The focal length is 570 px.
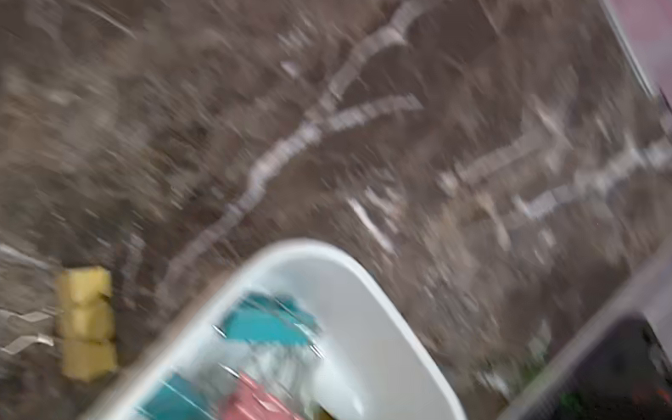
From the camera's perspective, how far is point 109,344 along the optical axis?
0.925 feet

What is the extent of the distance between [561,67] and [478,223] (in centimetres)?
14.9

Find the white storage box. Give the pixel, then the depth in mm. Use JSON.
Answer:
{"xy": [418, 367], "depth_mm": 325}

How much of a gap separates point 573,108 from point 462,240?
0.499ft

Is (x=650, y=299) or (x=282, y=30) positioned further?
(x=650, y=299)

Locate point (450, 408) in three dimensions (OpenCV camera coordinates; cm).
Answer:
(5.2, 9.4, 32.6)

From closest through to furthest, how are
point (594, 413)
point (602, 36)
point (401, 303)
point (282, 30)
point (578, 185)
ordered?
1. point (282, 30)
2. point (401, 303)
3. point (594, 413)
4. point (578, 185)
5. point (602, 36)

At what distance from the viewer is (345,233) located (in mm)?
385

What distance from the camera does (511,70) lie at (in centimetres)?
48.5

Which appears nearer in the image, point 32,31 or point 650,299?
point 32,31

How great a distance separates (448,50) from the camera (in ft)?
1.49

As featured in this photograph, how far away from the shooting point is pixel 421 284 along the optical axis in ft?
1.36

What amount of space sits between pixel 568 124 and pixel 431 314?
0.629 ft

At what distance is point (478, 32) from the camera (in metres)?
0.47

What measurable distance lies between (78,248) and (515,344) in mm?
308

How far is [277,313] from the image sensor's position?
324 millimetres

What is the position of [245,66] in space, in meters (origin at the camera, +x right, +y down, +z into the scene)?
(-0.057, -0.084, 0.357)

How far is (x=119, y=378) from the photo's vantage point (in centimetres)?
29.0
